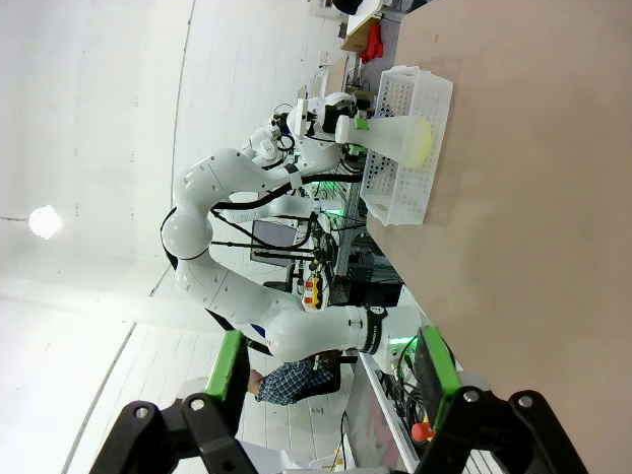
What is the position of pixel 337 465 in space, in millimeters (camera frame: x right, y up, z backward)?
(84, -901, -1252)

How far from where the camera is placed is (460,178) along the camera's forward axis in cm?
54.2

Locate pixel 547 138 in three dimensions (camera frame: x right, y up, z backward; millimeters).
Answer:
(263, 113, -351)

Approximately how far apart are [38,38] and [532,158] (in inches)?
207.06

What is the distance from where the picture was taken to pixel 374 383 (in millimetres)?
1020

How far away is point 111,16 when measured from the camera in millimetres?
3333

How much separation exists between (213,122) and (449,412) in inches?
173.87

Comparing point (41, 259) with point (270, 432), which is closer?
point (270, 432)

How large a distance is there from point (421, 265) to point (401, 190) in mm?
145

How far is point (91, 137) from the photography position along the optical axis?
3781 millimetres

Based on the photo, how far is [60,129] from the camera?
11.945 feet

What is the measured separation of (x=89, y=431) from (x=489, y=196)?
291.0 cm

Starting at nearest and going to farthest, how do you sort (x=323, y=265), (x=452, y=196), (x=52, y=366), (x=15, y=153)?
(x=452, y=196)
(x=323, y=265)
(x=52, y=366)
(x=15, y=153)

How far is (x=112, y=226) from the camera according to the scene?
419.8 centimetres

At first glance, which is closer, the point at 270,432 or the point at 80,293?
the point at 270,432

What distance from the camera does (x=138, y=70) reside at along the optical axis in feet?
11.965

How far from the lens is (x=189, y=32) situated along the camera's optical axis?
11.982ft

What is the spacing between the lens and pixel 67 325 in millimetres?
3050

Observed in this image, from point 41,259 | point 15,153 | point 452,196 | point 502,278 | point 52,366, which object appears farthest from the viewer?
point 41,259

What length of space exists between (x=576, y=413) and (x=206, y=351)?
3415mm

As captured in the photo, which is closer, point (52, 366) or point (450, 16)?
point (450, 16)

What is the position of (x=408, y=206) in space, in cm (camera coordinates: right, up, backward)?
(16.7, 5.5, -64.6)

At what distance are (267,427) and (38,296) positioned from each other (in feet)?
10.068
